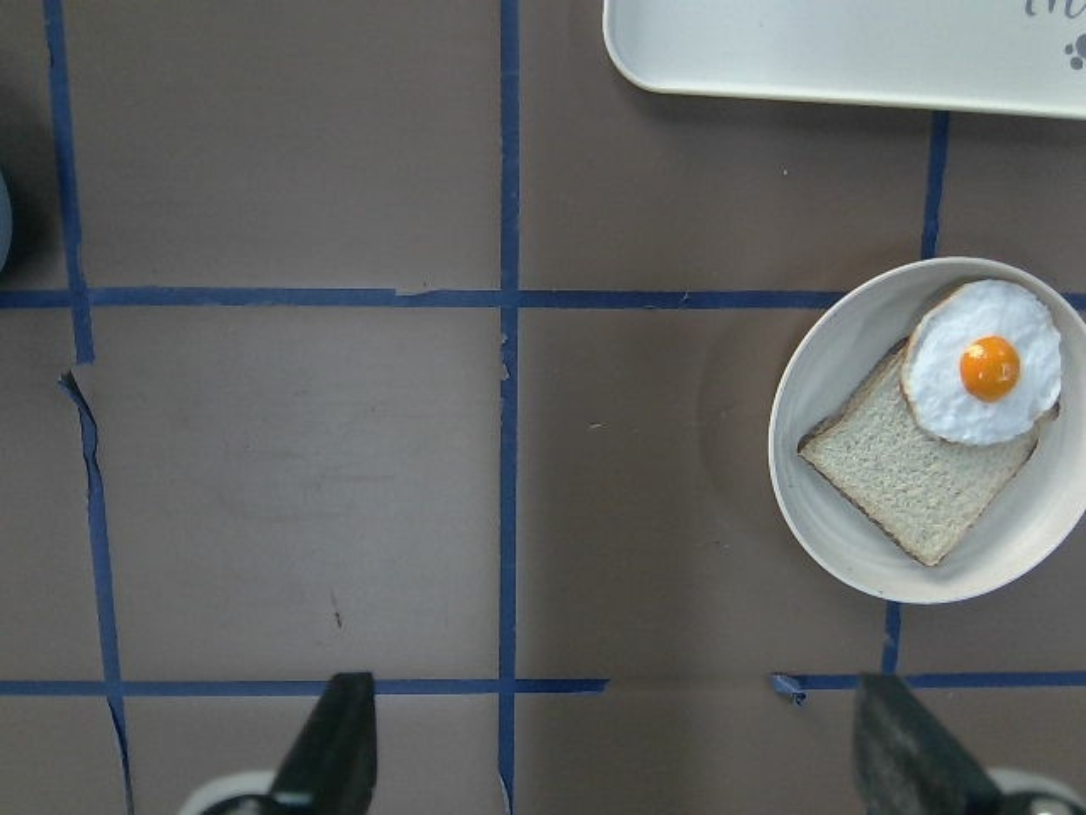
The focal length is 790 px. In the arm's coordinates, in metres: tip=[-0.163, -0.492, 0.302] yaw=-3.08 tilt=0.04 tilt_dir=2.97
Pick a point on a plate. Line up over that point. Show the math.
Plate: pixel (1030, 517)
Going straight down, the gripper lands at: (550, 443)
Offset right in the image ≈ 0.288 m
Offset up in the image ≈ -0.050 m
Image right, in the arm's axes = (cos(yaw), sin(yaw)) = (cos(-3.08), sin(-3.08)) = (-0.998, -0.062)
Image up, in the arm's axes = (-sin(yaw), cos(yaw)) = (0.062, -0.998)
Move = offset right × image right + offset up × image up = 0.288 × (-0.998, -0.062) + (-0.050) × (0.062, -0.998) = (-0.291, 0.032) m
Goal = tip + move = (-0.163, -0.492) + (-0.291, 0.032) = (-0.454, -0.460) m
Distance to move = √((-0.291)² + 0.032²) = 0.293 m
Lined up before the move (within 0.02 m)? 0.293 ≥ 0.02, so no
